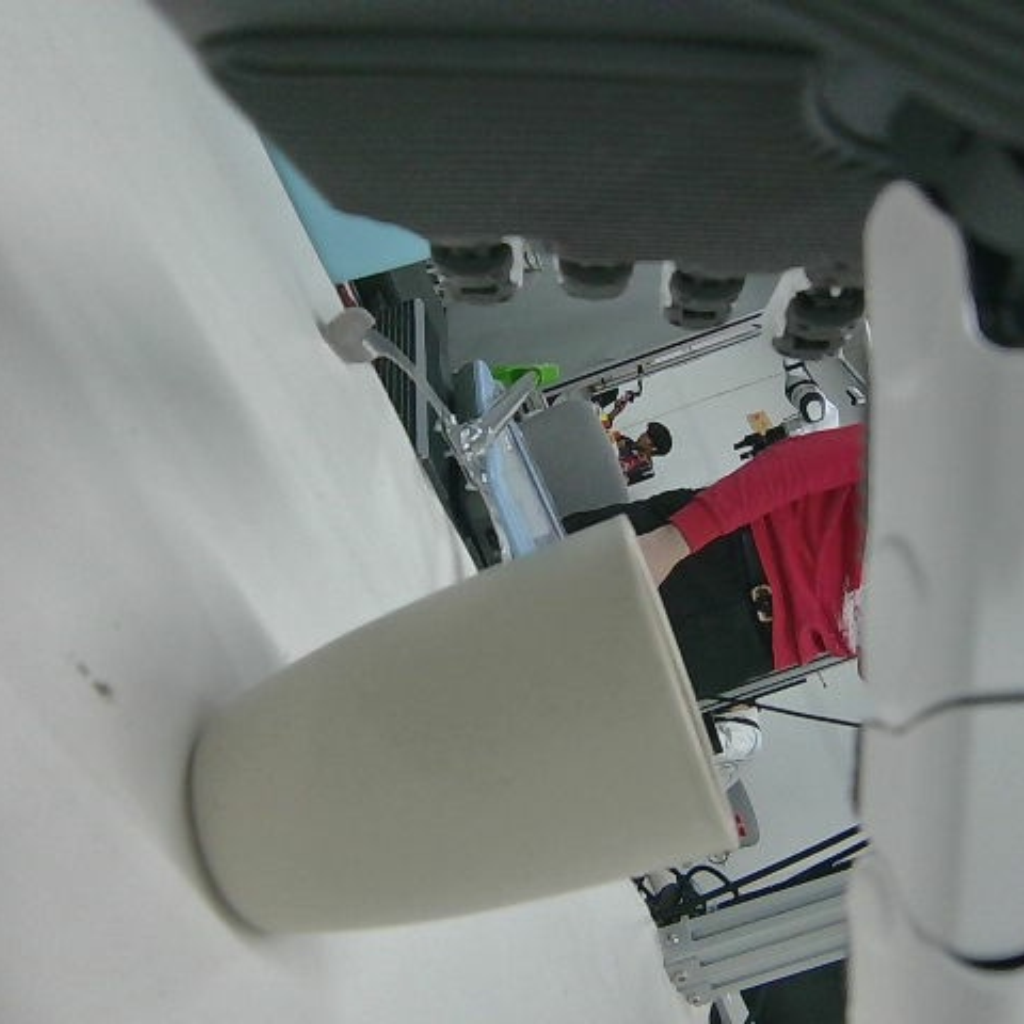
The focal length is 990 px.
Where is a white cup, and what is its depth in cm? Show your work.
Location: (496, 745)
Endpoints: (394, 613), (491, 904)
Size in the image = sqrt((491 - 394)^2 + (904 - 613)^2) = 307 px
Actual size ≈ 6.4 cm
Depth = focal length * actual size / size in the image = 990 * 6.4 / 307 = 20.6 cm
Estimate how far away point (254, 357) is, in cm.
33.9
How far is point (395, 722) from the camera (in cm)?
19.6
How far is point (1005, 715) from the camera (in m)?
0.08
